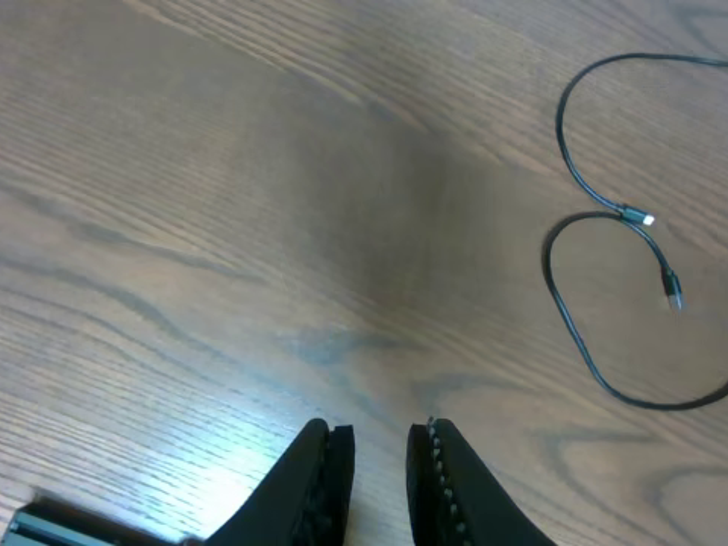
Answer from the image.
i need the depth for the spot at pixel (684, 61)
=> 0.489 metres.
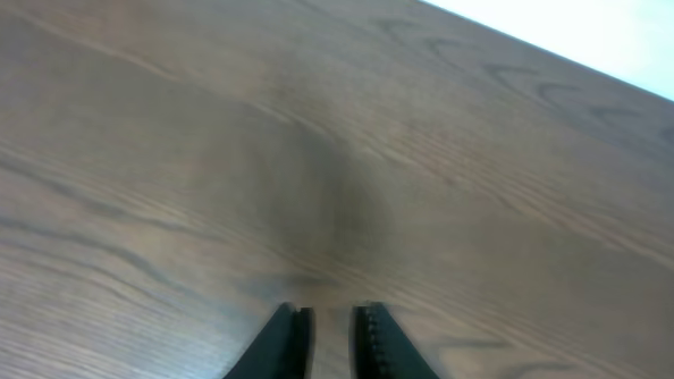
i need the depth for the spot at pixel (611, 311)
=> 0.480 metres.
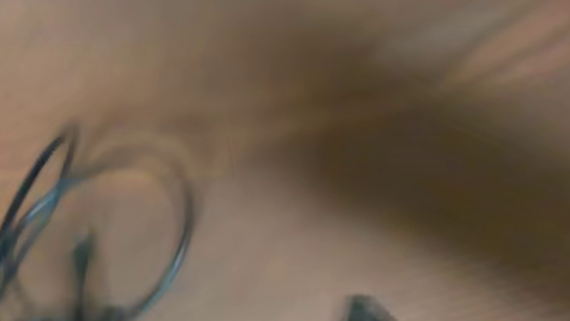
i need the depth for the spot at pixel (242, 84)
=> 0.366 metres.
